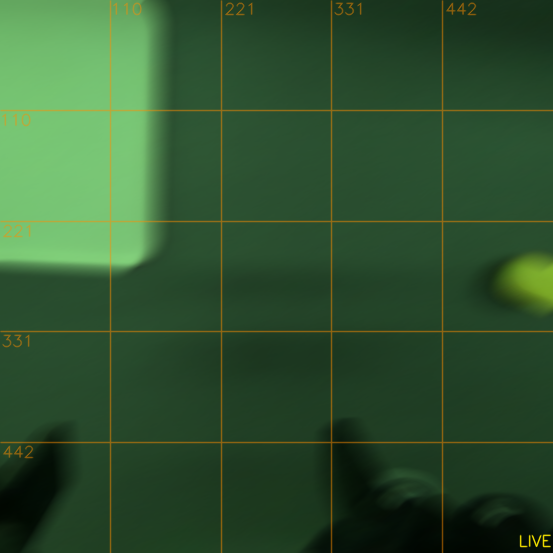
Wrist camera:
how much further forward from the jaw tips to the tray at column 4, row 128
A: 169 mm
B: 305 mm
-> B
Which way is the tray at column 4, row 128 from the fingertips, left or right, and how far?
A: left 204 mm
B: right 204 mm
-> A
